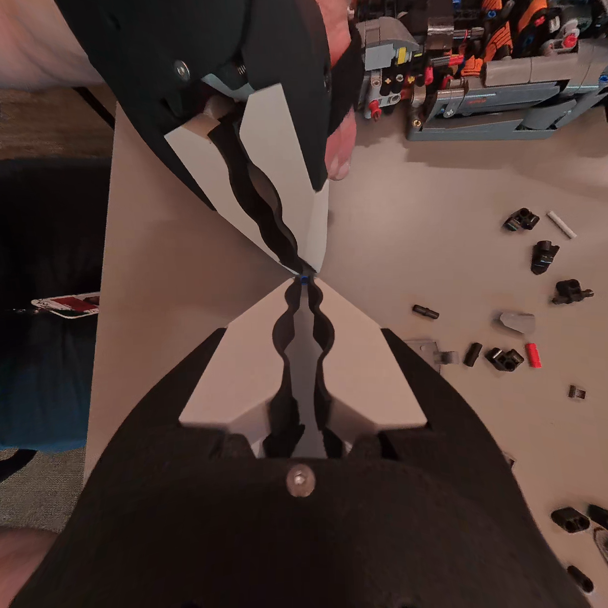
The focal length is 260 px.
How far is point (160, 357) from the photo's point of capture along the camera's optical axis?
0.177 meters

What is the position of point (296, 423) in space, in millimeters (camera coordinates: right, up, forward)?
(-5, -79, 167)

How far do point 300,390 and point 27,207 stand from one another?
19.47 inches

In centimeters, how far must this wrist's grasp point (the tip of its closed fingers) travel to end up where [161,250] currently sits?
11.3

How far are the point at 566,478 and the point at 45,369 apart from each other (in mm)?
558

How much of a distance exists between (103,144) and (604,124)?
62.15 inches

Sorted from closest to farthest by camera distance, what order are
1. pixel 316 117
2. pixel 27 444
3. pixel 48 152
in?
pixel 316 117 → pixel 27 444 → pixel 48 152

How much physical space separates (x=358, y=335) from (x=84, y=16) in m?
0.143

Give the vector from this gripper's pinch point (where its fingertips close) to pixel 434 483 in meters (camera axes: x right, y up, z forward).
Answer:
(0.025, -0.049, -0.103)

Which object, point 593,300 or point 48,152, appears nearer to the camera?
point 593,300

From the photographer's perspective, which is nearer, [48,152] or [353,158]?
[353,158]

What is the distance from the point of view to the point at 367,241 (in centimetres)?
18.3

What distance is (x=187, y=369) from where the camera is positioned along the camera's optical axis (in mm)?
78

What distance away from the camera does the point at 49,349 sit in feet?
1.178

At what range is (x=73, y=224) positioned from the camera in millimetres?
394

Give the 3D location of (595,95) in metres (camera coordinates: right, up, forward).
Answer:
(0.177, 0.127, 0.155)

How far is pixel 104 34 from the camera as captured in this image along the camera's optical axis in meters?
0.088

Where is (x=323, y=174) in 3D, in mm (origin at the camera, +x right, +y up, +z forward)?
(8, 56, 110)

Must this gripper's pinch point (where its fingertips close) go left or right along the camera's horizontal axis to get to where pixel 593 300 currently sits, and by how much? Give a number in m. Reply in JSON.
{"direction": "right", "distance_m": 0.193}

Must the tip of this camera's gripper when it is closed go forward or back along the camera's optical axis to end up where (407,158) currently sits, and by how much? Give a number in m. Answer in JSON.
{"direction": "forward", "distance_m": 0.038}

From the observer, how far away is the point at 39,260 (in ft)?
1.225

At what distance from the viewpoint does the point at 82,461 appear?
0.957 meters

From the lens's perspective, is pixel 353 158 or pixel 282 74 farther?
pixel 353 158

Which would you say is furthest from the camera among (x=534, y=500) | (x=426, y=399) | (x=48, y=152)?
(x=48, y=152)

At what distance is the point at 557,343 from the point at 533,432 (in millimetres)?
60

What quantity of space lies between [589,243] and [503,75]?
0.125m

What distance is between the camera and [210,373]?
76 mm
